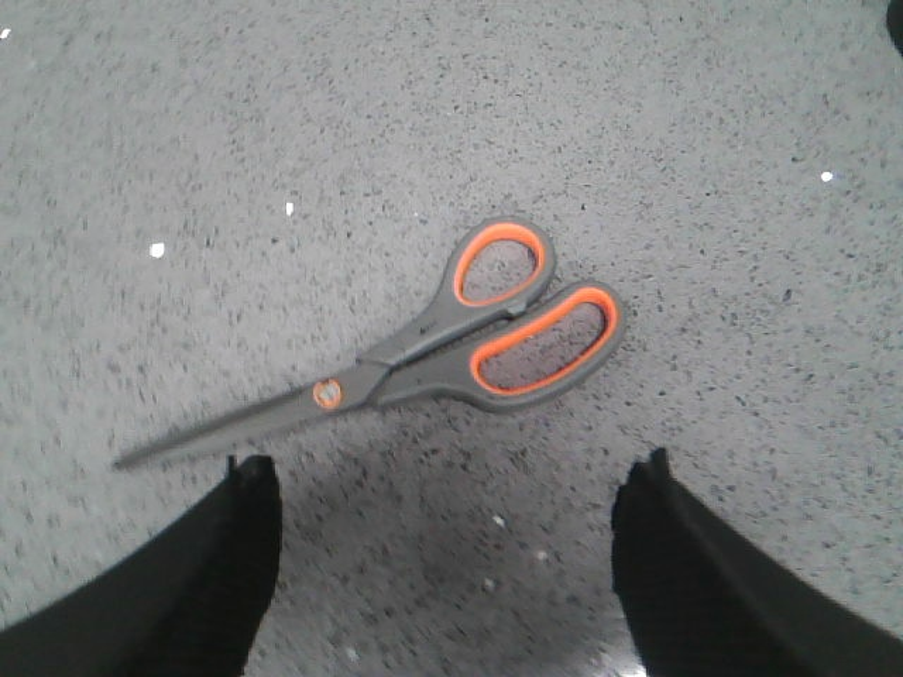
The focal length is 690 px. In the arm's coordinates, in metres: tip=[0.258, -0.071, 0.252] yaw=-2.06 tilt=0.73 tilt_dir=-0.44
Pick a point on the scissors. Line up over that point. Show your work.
Scissors: pixel (400, 370)
Where the gripper would land: (450, 549)
Gap right in the picture ≈ -0.021 m
Gap up in the picture ≈ 0.063 m
Picture right, in the arm's axes = (cos(yaw), sin(yaw)) = (cos(-2.06), sin(-2.06)) = (-0.470, -0.883)
Picture up, in the arm's axes = (-sin(yaw), cos(yaw)) = (0.883, -0.470)
Move = gap right × picture right + gap up × picture up = -0.021 × (-0.470, -0.883) + 0.063 × (0.883, -0.470) = (0.065, -0.011) m
New position = tip + move = (0.258, -0.071) + (0.065, -0.011) = (0.323, -0.082) m
Distance to move = √(0.065² + (-0.011)²) = 0.066 m
Lined up to begin with (within 0.02 m)? 0.066 ≥ 0.02, so no
